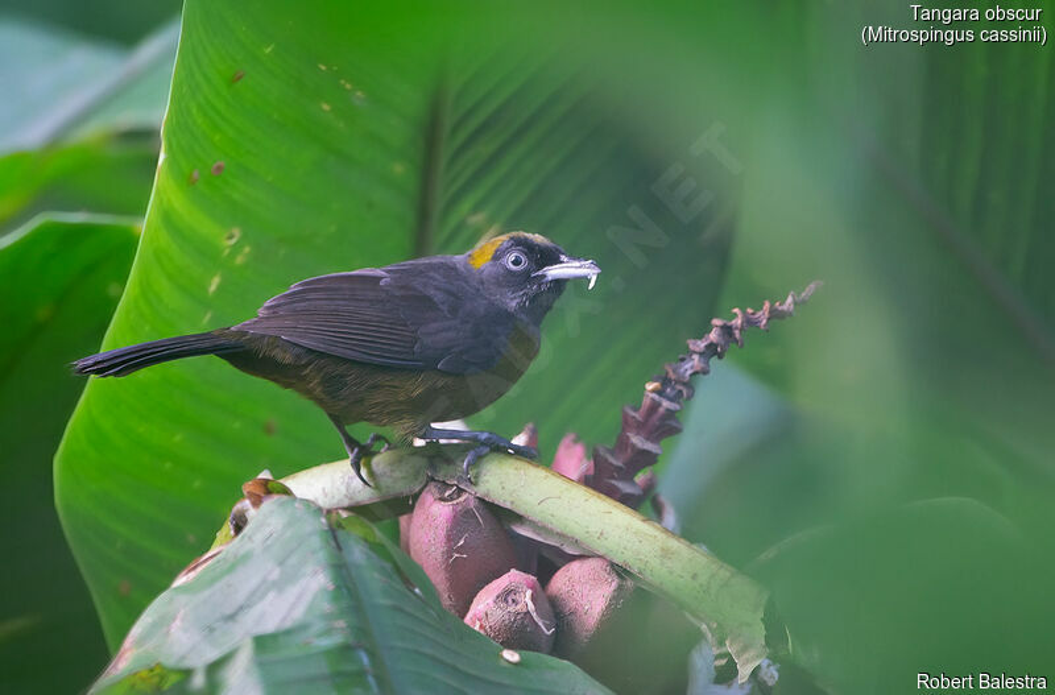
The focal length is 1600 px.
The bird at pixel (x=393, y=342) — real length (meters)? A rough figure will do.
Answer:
~0.18 meters
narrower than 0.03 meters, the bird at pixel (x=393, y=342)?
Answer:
No
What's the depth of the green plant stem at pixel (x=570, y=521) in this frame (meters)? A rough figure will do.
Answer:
~0.50 meters
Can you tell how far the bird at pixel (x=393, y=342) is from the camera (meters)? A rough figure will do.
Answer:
~0.56 meters
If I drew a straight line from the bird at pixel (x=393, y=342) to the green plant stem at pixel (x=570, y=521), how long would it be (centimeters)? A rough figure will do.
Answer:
~10 centimeters
